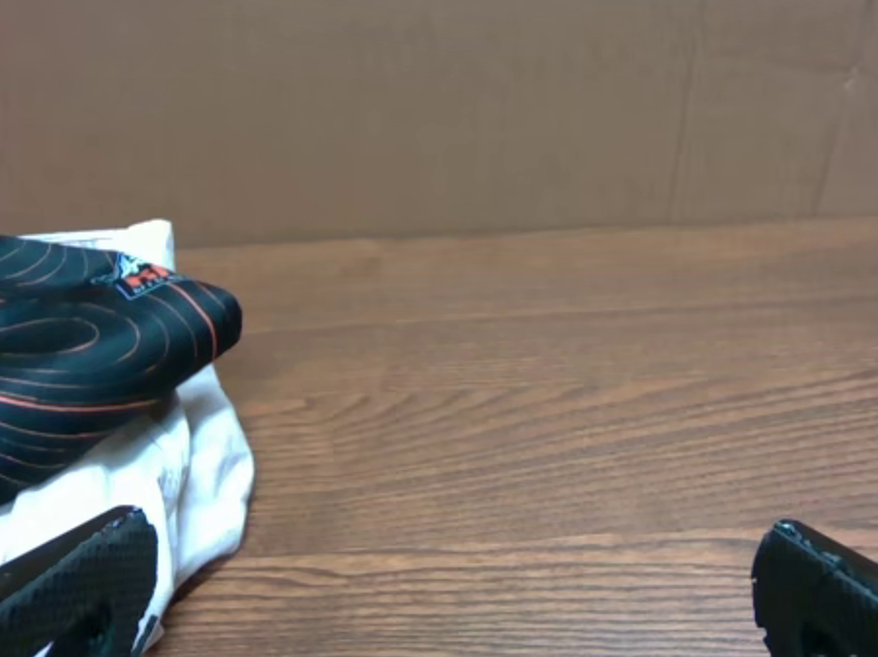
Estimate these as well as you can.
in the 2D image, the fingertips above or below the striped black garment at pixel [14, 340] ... Below.
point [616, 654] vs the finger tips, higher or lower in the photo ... Lower.
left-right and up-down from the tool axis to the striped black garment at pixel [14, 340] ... 18.7 cm to the left, 5.2 cm down.
